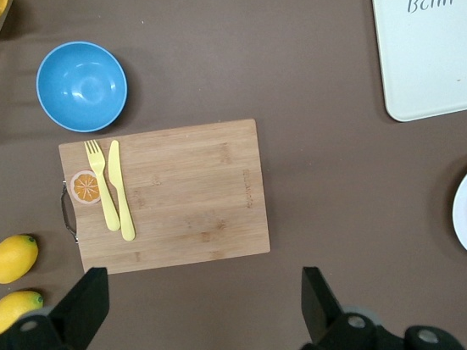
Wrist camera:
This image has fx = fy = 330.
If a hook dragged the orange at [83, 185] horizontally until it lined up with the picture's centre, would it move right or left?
right
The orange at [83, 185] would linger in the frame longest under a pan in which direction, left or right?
left
